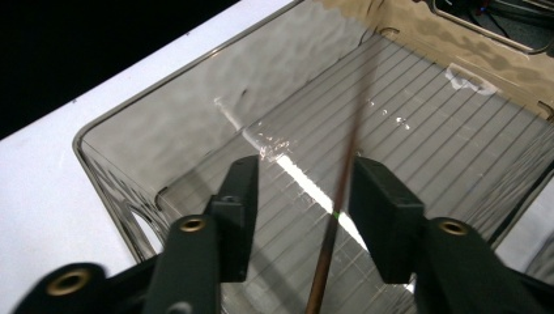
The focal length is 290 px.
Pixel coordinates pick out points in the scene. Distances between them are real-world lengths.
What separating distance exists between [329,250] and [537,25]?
160.5 centimetres

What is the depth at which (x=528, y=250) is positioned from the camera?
157mm

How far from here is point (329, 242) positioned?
0.559 feet

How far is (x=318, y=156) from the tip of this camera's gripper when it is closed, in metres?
0.09

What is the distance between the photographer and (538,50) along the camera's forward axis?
0.19 metres

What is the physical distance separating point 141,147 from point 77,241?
0.283 feet

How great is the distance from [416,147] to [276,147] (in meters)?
0.10

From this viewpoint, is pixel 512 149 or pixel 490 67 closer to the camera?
pixel 512 149

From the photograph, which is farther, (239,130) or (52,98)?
(52,98)

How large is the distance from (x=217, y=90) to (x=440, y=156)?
0.506 feet

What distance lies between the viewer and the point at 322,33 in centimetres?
21.2

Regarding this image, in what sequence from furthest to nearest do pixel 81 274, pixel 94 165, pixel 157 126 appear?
pixel 157 126 > pixel 94 165 > pixel 81 274

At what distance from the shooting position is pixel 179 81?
0.515 feet

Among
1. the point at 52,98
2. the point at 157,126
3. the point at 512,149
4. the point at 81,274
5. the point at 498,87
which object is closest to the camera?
the point at 81,274

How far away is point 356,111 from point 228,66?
10.4 centimetres

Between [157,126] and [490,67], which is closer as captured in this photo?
[157,126]

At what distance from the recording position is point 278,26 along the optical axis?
178 millimetres

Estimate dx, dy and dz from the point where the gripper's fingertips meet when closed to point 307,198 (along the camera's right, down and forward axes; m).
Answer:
(0.011, 0.020, 0.075)

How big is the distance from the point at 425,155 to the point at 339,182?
62 millimetres

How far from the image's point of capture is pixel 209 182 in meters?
0.20

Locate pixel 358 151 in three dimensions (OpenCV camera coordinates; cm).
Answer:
(5.8, -0.4, 20.0)

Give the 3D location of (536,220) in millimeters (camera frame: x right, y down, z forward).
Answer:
(151, 37, 164)

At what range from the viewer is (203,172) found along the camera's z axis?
0.677 feet

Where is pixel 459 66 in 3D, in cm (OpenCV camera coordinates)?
(14.6, -7.3, 22.6)

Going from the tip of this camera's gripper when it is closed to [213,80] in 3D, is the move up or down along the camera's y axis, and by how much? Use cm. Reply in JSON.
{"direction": "up", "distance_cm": 5.3}

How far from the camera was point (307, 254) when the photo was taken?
0.554 ft

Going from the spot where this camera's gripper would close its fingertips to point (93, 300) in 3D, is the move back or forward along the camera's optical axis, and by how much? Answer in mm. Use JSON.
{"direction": "back", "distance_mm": 59}
